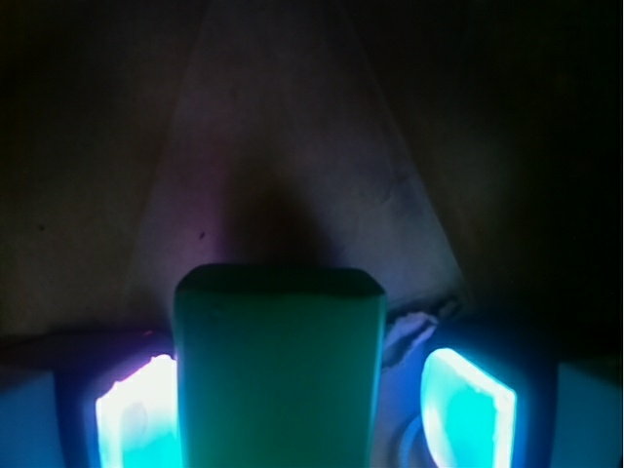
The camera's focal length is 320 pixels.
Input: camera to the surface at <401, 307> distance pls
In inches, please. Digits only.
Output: 3.1
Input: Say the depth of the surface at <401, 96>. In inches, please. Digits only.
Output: 2.9
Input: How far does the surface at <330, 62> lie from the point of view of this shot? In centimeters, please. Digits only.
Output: 7.1
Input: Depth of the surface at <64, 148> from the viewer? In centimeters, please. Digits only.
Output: 7.0
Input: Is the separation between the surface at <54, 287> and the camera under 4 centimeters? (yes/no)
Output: no
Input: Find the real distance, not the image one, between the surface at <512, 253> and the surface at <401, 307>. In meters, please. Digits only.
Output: 0.029
